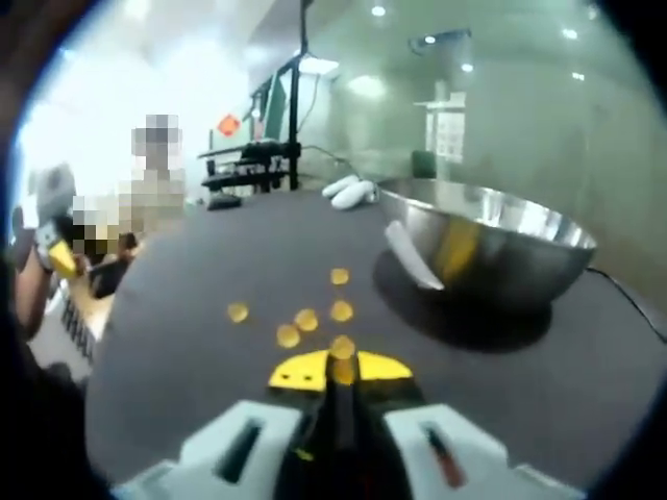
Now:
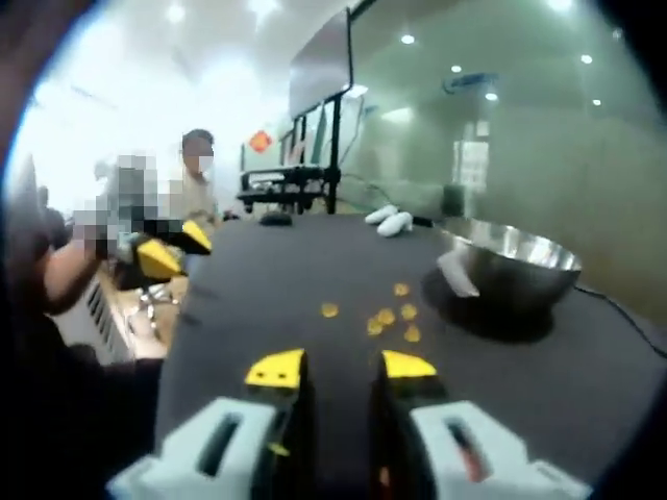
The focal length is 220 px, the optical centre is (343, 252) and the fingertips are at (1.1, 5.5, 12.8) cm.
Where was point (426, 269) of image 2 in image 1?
[384, 245]
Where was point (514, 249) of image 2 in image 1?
[496, 215]
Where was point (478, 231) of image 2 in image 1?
[447, 194]
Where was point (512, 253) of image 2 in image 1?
[494, 220]
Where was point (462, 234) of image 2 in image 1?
[418, 197]
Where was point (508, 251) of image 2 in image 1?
[488, 218]
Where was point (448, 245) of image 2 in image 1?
[398, 211]
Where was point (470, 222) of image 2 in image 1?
[435, 183]
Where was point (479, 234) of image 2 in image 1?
[448, 197]
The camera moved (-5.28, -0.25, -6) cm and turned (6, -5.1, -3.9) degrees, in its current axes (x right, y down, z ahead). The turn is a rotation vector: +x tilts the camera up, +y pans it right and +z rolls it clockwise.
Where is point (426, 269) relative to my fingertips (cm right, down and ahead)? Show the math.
Match in image 1: (384, 245)
Lens distortion: too large to triangulate
Depth ≈ 33.2 cm
Right of the camera ≈ 13.3 cm
Down from the camera ≈ 2.7 cm
From the fingertips = (right, down, depth) - fingertips = (13.3, 2.7, 33.2) - (1.1, 5.5, 12.8) = (12.2, -2.8, 20.4) cm
Between the fingers? no
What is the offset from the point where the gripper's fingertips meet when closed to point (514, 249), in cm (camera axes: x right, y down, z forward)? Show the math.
Match in image 1: (496, 215)
Lens distortion: too large to triangulate
Depth ≈ 23.9 cm
Right of the camera ≈ 24.0 cm
Down from the camera ≈ -0.4 cm
From the fingertips = (right, down, depth) - fingertips = (24.0, -0.4, 23.9) - (1.1, 5.5, 12.8) = (22.9, -5.9, 11.1) cm
Between the fingers? no
